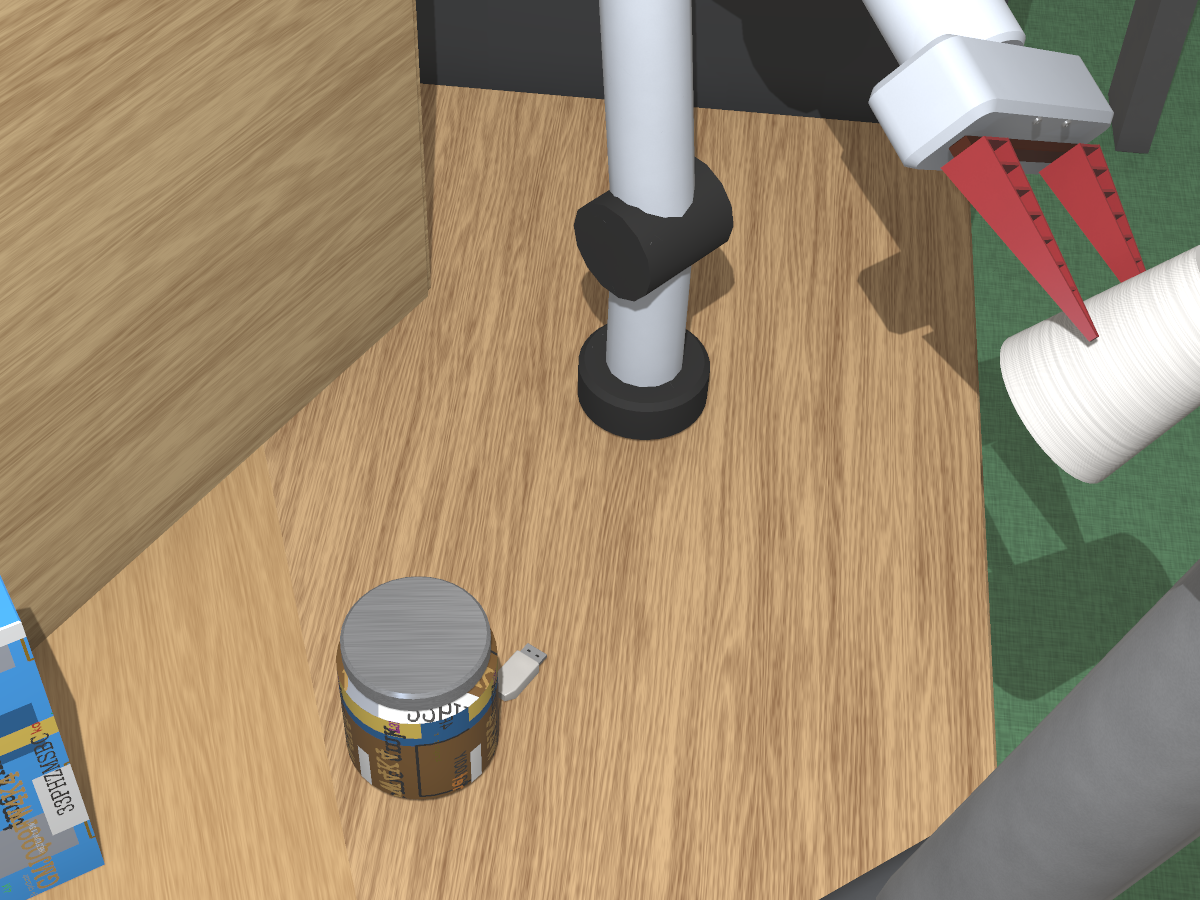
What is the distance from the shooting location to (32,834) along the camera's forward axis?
3.128 feet

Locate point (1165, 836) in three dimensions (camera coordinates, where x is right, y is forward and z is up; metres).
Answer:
(0.173, 0.572, -0.118)

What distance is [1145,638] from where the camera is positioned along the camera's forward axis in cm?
53.1

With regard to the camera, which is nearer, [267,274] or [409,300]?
[267,274]

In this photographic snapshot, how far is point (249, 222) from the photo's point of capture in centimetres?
108.1

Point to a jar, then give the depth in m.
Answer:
(419,687), 0.966 m

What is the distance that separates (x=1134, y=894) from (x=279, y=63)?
1.255m

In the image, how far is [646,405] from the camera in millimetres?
1194

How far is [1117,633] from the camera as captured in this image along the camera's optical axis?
2051 mm

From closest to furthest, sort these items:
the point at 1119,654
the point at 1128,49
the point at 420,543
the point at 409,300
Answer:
the point at 1119,654 → the point at 420,543 → the point at 409,300 → the point at 1128,49

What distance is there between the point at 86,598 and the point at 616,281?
0.370 meters

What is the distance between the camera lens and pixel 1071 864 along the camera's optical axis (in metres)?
0.608

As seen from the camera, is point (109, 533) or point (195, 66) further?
point (109, 533)

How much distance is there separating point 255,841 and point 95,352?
28.0cm

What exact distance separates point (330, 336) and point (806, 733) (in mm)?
403

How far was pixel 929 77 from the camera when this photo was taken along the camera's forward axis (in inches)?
33.42

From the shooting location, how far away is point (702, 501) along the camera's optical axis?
118.7 cm

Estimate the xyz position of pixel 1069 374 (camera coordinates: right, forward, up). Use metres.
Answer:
(0.218, 0.866, 0.035)
